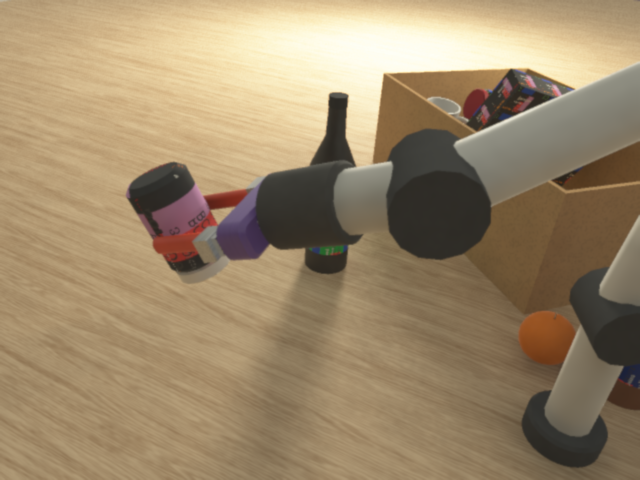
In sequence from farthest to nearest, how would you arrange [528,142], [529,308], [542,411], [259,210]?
1. [529,308]
2. [542,411]
3. [259,210]
4. [528,142]

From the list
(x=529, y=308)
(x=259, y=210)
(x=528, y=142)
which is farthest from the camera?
(x=529, y=308)

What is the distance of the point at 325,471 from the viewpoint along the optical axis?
59.8 cm

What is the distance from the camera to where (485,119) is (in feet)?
3.35

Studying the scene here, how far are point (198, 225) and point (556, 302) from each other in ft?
2.05

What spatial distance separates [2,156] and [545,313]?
1.19 m

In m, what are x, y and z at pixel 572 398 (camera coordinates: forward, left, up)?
(0.593, -0.283, -0.177)

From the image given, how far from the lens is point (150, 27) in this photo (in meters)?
2.45

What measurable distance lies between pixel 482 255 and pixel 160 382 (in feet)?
1.89

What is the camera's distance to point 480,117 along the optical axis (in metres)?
1.03

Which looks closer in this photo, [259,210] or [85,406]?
[259,210]

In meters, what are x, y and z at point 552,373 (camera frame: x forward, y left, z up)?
(0.747, -0.328, -0.188)

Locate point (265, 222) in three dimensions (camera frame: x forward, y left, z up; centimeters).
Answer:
(43.6, 4.5, 1.4)

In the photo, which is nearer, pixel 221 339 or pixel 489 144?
pixel 489 144

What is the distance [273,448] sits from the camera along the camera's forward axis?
619mm

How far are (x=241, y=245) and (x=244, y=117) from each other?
116.7 cm

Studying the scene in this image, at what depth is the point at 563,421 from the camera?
61.2 centimetres

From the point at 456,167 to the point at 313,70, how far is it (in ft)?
5.77

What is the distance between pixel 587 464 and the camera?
61.7 cm

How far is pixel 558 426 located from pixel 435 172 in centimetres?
43.3

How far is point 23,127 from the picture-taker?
137.6 centimetres

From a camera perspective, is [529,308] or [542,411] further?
[529,308]

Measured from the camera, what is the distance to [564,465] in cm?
61.7
